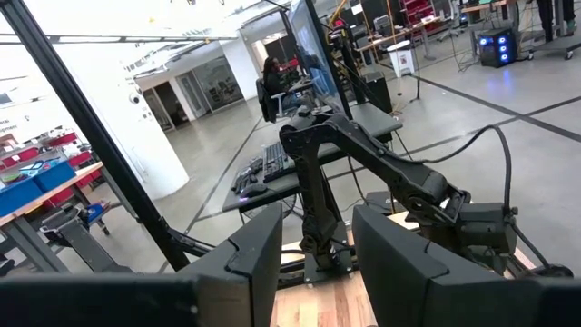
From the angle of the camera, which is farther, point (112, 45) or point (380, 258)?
point (112, 45)

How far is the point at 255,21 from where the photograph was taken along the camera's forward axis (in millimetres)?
5809

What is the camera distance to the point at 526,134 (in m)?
2.594

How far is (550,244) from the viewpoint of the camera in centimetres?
158.1

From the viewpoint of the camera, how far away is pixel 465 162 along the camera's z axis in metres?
2.600

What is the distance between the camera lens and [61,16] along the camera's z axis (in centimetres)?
351.3

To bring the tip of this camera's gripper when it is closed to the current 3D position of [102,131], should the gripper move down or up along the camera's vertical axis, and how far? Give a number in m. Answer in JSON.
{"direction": "up", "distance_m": 0.094}

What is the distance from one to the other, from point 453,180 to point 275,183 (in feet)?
6.017

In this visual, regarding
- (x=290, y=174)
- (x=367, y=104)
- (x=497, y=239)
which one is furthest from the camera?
(x=367, y=104)

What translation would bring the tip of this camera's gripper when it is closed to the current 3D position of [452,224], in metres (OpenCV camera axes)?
(0.234, 0.071, 0.334)

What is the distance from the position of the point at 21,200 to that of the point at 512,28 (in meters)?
6.470

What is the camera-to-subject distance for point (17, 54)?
420.3cm

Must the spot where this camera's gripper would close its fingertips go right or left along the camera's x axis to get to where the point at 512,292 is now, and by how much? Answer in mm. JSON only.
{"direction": "right", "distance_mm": 19}

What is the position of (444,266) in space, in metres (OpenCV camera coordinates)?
(0.032, 0.021, 0.061)

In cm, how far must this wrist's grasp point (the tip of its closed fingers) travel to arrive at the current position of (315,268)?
70.9

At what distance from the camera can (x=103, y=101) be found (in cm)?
401.4

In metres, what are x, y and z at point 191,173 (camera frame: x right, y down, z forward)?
(-1.796, 0.134, 5.281)

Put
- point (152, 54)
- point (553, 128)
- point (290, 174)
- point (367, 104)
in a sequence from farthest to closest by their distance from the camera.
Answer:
point (152, 54) > point (553, 128) > point (367, 104) > point (290, 174)

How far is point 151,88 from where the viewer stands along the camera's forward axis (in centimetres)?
582.0

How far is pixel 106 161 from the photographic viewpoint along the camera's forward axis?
0.655 metres

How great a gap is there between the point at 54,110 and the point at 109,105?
133.5 centimetres

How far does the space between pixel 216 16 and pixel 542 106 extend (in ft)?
17.141

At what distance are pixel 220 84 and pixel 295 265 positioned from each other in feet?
19.365

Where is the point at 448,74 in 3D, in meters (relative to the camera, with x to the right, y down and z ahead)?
(2.728, -1.591, 5.084)

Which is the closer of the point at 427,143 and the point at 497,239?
the point at 497,239

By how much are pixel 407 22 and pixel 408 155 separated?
4210mm

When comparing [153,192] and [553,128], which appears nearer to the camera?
[553,128]
